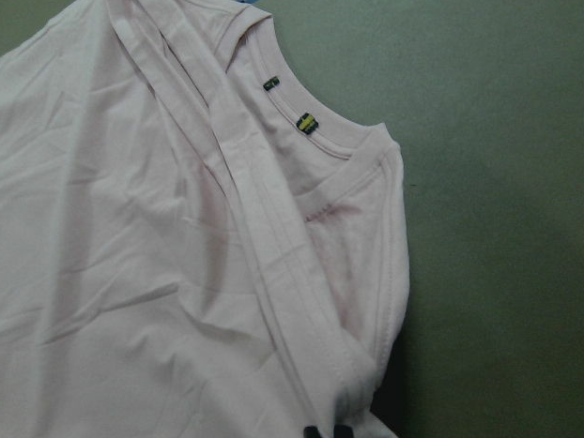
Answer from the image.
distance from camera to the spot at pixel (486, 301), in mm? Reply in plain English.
The estimated depth of the spot at pixel (486, 301) from the camera is 245 millimeters.
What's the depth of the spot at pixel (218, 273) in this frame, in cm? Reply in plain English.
From the viewpoint of this photo, the spot at pixel (218, 273) is 27.3 centimeters away.
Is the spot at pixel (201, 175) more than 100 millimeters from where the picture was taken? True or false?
true
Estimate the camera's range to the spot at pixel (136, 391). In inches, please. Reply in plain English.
The distance between the lens and the spot at pixel (136, 391) is 10.6 inches.
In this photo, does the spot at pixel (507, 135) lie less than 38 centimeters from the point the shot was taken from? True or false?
true
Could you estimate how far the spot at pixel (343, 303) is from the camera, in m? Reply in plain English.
From where the picture was taken, the spot at pixel (343, 303) is about 0.233 meters away.
